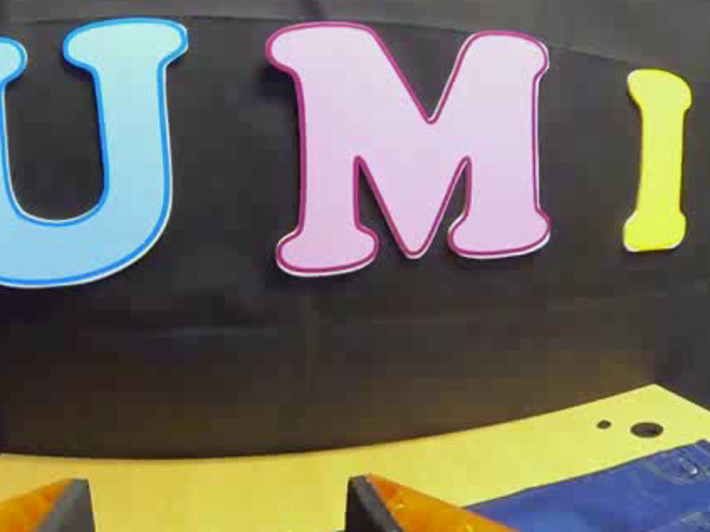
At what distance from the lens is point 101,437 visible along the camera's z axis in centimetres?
64.1

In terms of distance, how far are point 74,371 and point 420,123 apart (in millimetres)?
541

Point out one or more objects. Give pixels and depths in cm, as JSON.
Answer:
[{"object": "yellow wooden table", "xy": [576, 442], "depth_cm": 75.8}]

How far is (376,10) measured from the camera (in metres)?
0.560

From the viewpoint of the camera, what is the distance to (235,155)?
560 millimetres

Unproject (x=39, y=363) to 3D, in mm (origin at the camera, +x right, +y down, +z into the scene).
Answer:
(-382, 144, 570)

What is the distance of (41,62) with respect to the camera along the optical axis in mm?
468

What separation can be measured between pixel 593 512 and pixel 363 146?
56.9 cm

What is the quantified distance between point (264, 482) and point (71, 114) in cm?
57.5

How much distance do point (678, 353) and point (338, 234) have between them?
2.377 ft

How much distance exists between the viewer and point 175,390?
2.096 ft

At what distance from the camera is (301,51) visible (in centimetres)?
54.6

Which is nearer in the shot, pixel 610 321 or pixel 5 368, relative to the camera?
pixel 5 368

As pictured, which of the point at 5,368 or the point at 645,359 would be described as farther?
the point at 645,359

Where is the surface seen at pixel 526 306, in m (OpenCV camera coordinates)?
(0.241, 0.064, 0.723)

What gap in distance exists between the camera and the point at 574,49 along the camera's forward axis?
0.640 m

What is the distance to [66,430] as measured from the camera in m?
0.624

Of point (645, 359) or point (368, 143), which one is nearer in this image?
point (368, 143)
